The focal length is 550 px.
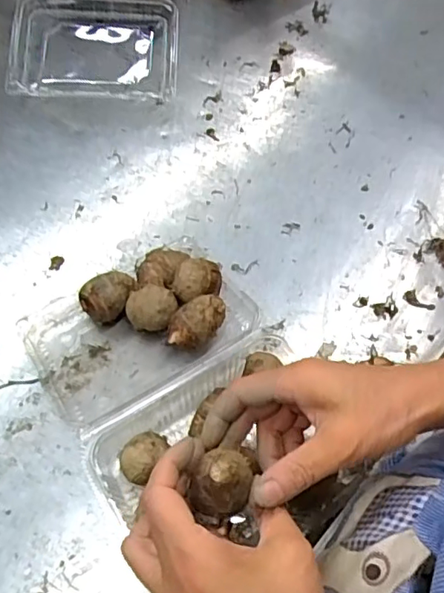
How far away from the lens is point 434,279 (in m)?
0.509

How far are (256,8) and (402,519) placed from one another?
593 millimetres

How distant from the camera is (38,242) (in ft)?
1.644

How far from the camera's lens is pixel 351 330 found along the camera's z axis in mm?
480

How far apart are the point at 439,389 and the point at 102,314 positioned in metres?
0.260

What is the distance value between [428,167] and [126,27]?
0.363m

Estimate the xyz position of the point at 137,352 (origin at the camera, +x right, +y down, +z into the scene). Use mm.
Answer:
(-71, 47, 460)

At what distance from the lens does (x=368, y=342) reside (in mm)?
475

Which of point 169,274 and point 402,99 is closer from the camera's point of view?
point 169,274

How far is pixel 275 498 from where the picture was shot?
0.956 ft

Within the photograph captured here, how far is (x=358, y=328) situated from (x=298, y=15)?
1.357ft

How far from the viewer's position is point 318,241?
520mm

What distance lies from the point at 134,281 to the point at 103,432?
0.131m

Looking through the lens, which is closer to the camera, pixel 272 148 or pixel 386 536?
pixel 386 536

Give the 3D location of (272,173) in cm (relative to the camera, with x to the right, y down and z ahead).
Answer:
(5.1, -12.5, 55.1)

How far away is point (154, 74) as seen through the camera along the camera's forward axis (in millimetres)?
608

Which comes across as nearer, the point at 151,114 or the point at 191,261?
the point at 191,261

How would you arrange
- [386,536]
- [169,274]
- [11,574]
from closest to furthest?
[386,536], [11,574], [169,274]

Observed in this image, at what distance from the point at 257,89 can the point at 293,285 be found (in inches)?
9.62

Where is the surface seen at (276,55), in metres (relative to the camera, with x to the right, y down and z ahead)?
(0.063, -0.277, 0.621)

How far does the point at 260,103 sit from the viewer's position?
0.590 metres

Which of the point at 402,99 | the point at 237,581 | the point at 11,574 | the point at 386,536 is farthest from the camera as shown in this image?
the point at 402,99

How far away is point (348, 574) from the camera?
1.016ft
